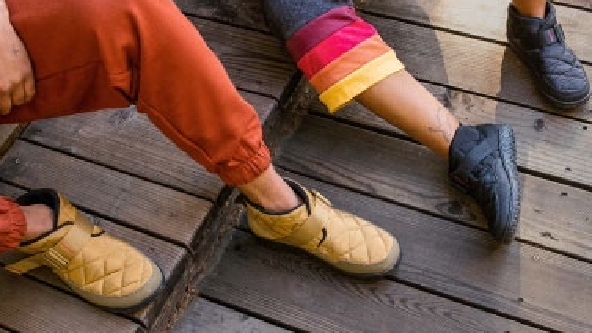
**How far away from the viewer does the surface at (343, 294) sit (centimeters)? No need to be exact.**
Roughly 148 cm.

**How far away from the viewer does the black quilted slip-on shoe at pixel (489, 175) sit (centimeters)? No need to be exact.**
Roughly 147 cm.

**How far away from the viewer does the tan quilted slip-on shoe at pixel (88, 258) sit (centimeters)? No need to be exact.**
Roughly 138 cm.

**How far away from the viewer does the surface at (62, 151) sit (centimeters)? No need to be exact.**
Roughly 161 cm.

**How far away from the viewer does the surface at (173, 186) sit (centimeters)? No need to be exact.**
Roughly 154 cm.

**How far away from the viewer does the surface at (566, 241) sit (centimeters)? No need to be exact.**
Roughly 149 cm.

